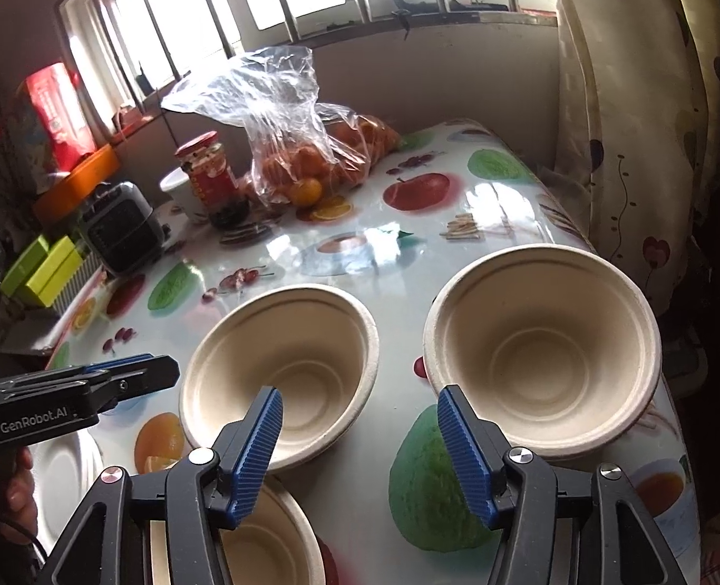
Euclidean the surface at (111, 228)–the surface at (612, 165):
701 mm
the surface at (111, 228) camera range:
381 mm
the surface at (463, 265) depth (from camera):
263 mm
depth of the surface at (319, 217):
385 mm
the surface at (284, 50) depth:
370 mm
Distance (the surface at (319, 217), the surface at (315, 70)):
342 mm
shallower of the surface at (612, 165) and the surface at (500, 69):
the surface at (612, 165)
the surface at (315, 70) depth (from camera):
498 mm
